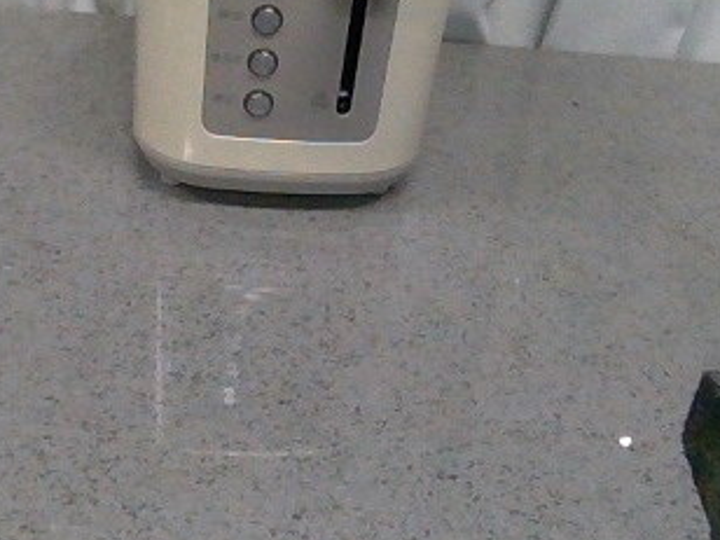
> Need depth of the surface at <665, 503> from the camera. Give it in cm. Roughly is fine.
37
> Which is the far one, the surface at <80, 31> or the surface at <587, 281>?
surface at <80, 31>
> Give me the range from the camera to the surface at <625, 78>. Give it in cm. Roughly is fine.
71
